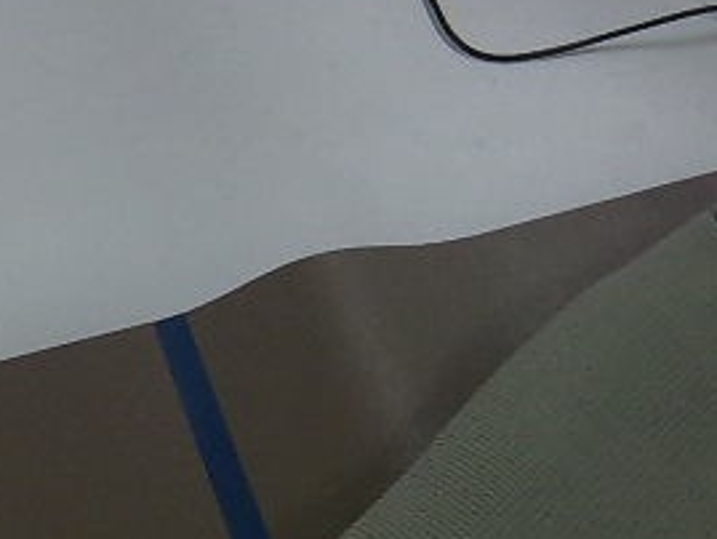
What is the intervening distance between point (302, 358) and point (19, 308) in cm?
18.4

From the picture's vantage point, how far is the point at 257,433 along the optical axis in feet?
1.17

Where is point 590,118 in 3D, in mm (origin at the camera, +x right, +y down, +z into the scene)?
(105, -69, 601)

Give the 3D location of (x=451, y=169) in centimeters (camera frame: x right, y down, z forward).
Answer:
(4.1, -4.5, 57.5)

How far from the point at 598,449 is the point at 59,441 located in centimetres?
15.4

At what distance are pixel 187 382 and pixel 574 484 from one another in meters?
0.11

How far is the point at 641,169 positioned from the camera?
58.3 cm

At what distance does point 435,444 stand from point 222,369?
0.07 metres

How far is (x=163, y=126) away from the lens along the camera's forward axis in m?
0.58

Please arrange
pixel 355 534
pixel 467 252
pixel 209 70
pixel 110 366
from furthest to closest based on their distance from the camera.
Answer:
pixel 209 70 → pixel 467 252 → pixel 110 366 → pixel 355 534

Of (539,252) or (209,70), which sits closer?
(539,252)

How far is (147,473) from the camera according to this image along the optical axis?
1.133ft

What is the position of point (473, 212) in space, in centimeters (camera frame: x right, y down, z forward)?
(4.9, -2.5, 55.9)

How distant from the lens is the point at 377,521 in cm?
34.2

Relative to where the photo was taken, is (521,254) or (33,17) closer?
(521,254)

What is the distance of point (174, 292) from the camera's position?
52.0cm

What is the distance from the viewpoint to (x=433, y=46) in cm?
62.8

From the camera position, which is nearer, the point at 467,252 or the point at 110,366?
the point at 110,366

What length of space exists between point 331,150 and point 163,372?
23.2cm

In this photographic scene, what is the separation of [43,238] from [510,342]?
0.24m

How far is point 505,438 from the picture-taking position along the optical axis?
1.185ft

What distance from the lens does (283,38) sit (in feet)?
2.05

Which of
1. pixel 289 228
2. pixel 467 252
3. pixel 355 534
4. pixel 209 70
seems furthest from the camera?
pixel 209 70
